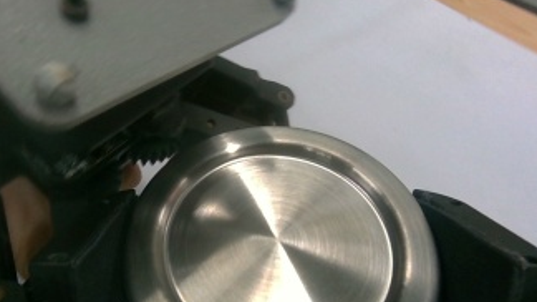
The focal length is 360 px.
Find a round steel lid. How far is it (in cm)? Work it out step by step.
Pixel: (282, 267)
Endpoints: (130, 258), (435, 258)
Size in pixels = 435 - 130 = 305 px
Physical size ≈ 6.5 cm
Depth = focal length · physical size / size in pixels = 360 · 6.5 / 305 = 7.7 cm
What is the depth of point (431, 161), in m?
0.28
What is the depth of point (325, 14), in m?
0.41
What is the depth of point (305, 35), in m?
0.38
